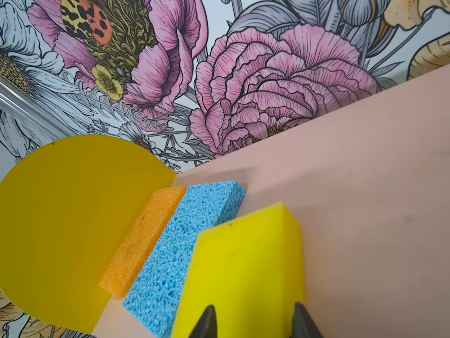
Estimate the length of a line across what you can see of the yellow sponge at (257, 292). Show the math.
Real span ≈ 7.3 cm
Opposite edges: (185, 280), (305, 300)
Span in pixels = √((305 - 185)² + (300 - 280)²) = 122 px
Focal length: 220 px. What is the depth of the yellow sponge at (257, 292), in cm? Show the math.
Distance from the camera = focal length × real span / span in pixels = 220 × 7.3 / 122 = 13.2 cm
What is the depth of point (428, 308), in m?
0.088
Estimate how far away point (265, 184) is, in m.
0.192
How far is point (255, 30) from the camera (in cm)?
28.1
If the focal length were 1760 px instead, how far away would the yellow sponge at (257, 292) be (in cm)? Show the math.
Distance from the camera = focal length × real span / span in pixels = 1760 × 7.3 / 122 = 105.3 cm
